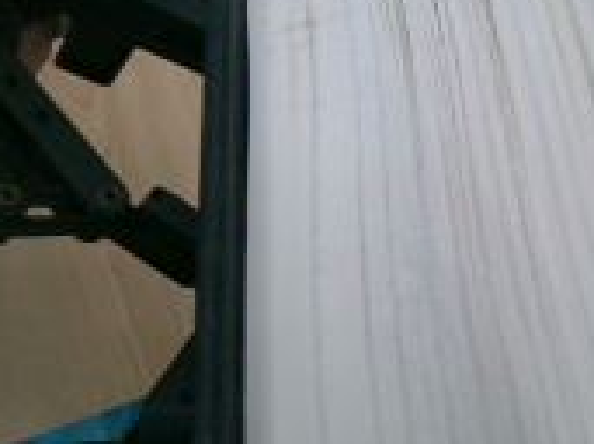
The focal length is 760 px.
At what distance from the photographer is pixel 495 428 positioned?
6.3 centimetres

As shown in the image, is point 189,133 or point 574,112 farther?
point 189,133

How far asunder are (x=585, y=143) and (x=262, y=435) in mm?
45

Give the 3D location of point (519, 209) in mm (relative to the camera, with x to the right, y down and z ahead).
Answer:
(23, -1, 74)

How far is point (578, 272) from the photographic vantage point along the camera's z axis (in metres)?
0.070

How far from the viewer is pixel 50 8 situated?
21.9 cm

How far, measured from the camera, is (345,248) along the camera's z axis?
2.96 inches

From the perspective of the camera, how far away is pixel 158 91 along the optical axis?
425 millimetres

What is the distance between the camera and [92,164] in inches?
7.61

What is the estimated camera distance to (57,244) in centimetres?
37.1

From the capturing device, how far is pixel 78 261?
364 mm

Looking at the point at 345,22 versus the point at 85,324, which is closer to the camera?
the point at 345,22

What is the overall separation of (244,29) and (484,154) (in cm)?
3.3

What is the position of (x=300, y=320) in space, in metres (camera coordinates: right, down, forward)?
(0.001, 0.009, 0.071)

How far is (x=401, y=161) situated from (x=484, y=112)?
11 mm

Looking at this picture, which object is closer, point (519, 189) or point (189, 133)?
point (519, 189)

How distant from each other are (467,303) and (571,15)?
0.040 metres

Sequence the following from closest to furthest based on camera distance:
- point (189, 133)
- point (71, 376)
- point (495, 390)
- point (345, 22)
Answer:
point (495, 390), point (345, 22), point (71, 376), point (189, 133)

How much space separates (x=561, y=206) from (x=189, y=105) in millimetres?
356

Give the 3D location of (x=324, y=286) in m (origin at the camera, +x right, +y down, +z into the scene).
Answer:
(0.003, 0.006, 0.073)

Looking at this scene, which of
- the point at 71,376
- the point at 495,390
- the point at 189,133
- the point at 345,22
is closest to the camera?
the point at 495,390

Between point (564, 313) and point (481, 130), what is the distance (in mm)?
23

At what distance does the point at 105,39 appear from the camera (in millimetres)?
233
